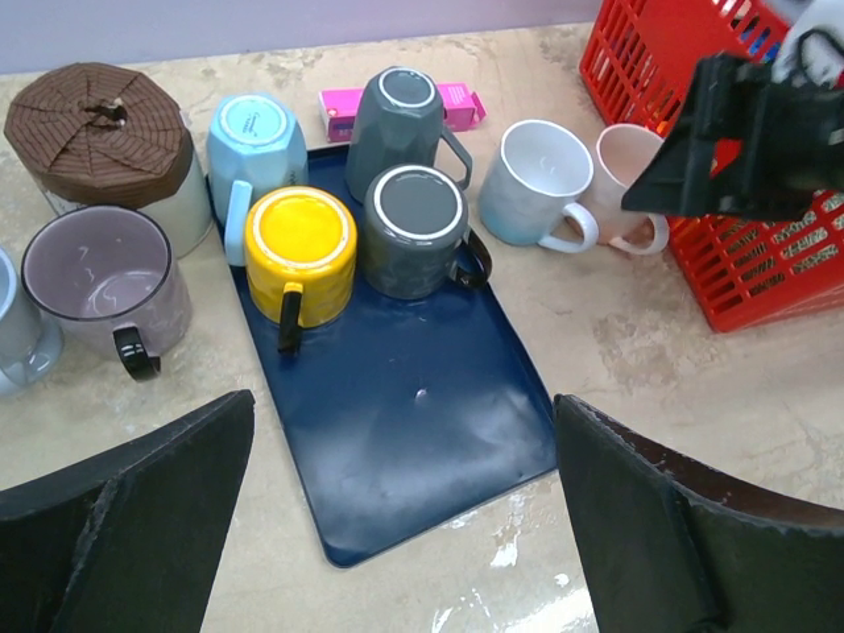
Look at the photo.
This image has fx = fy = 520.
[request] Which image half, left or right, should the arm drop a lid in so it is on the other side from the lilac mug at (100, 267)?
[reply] right
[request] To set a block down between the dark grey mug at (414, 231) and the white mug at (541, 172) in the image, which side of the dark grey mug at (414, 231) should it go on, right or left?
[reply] right
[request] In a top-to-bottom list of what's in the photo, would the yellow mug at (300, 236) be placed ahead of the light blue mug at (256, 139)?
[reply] no
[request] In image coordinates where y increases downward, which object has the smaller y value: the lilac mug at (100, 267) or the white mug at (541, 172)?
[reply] the white mug
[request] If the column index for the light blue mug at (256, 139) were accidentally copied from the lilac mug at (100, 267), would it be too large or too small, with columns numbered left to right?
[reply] too small
